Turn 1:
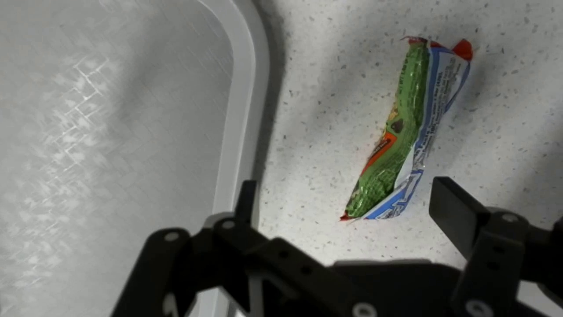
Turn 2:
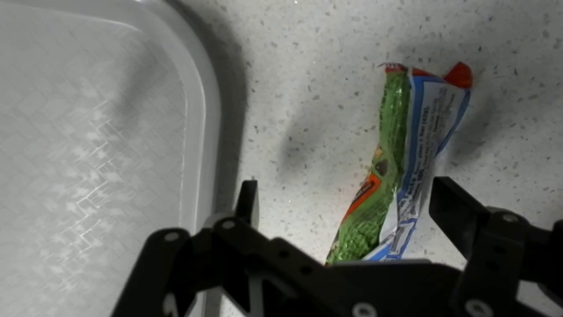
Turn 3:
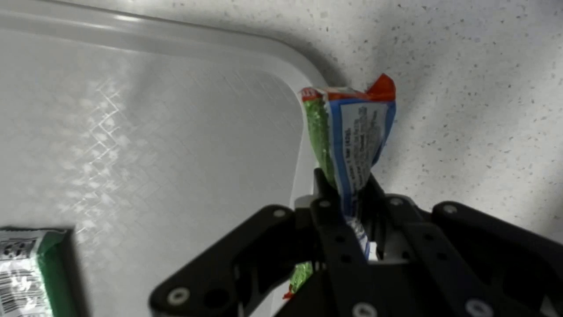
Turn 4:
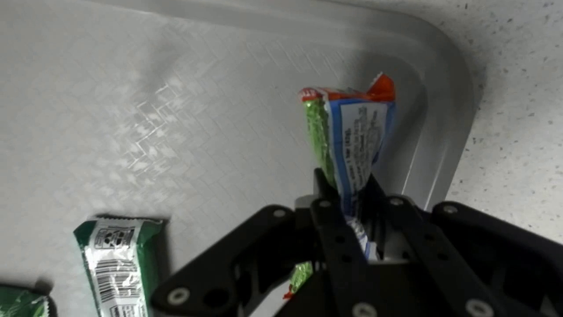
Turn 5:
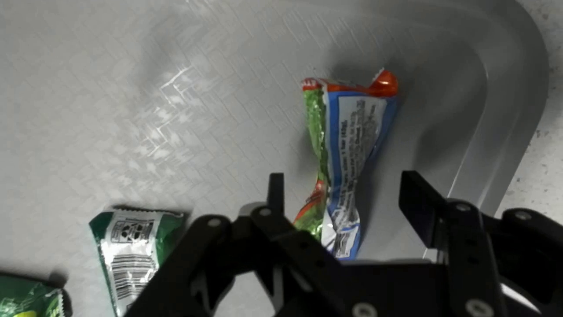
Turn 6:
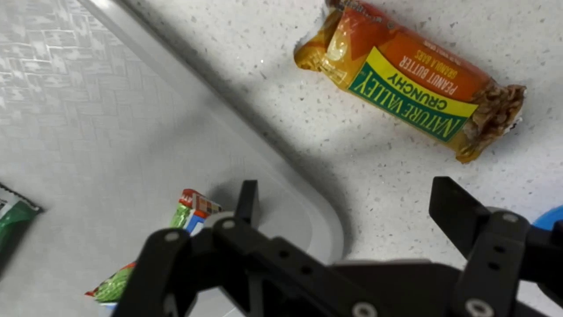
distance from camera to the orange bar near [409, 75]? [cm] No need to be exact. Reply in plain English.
The camera sees the orange bar near [409, 75] at a depth of 16 cm.

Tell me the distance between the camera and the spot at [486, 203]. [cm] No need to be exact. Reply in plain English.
As far as I can tell, the spot at [486, 203] is 22 cm from the camera.

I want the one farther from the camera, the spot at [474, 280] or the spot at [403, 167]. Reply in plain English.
From the camera's viewpoint, the farther of the spot at [474, 280] and the spot at [403, 167] is the spot at [403, 167].

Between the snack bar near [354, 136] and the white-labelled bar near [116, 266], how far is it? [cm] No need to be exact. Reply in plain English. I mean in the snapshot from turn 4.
The Euclidean distance from the white-labelled bar near [116, 266] to the snack bar near [354, 136] measures 18 cm.

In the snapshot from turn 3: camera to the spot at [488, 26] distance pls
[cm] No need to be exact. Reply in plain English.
As far as I can tell, the spot at [488, 26] is 22 cm from the camera.

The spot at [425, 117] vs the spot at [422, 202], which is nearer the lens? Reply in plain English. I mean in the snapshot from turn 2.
Of the two, the spot at [425, 117] and the spot at [422, 202], the one nearest the camera is the spot at [425, 117].

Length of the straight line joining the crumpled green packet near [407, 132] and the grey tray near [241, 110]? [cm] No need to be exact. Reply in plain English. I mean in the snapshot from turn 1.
The straight-line distance between the crumpled green packet near [407, 132] and the grey tray near [241, 110] is 10 cm.

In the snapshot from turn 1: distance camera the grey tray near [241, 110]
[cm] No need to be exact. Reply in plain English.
The distance between the camera and the grey tray near [241, 110] comes out to 19 cm.

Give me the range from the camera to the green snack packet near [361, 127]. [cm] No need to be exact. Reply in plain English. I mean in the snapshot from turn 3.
Relative to the camera, the green snack packet near [361, 127] sits at a depth of 14 cm.

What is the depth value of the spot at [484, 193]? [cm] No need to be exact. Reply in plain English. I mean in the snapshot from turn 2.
The spot at [484, 193] has a depth from the camera of 19 cm.

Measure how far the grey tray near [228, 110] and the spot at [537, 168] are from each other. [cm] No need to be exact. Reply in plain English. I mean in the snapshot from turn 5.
The distance separating the grey tray near [228, 110] and the spot at [537, 168] is roughly 18 cm.

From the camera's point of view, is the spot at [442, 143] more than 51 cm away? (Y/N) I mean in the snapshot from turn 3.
N.

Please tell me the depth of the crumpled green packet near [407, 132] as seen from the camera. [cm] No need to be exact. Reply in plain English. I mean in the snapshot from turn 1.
From where the picture was taken, the crumpled green packet near [407, 132] is about 19 cm away.

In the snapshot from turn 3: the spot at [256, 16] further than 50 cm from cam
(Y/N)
N.

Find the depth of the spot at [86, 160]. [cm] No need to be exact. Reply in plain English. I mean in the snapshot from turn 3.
The distance between the lens and the spot at [86, 160] is 22 cm.

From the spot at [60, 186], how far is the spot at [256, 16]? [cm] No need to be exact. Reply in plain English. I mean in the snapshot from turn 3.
The distance separating the spot at [60, 186] and the spot at [256, 16] is roughly 18 cm.

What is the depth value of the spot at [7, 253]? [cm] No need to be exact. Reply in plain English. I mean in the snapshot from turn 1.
Seen from the camera, the spot at [7, 253] lies at a depth of 22 cm.

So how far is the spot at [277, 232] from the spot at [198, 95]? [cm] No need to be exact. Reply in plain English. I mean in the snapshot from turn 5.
As the crow flies, the spot at [277, 232] to the spot at [198, 95] is 10 cm.

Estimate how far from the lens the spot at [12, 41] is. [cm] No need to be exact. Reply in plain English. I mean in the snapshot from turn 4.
The spot at [12, 41] has a depth from the camera of 18 cm.

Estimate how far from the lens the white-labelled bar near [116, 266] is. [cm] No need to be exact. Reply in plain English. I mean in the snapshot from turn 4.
The white-labelled bar near [116, 266] has a depth from the camera of 21 cm.

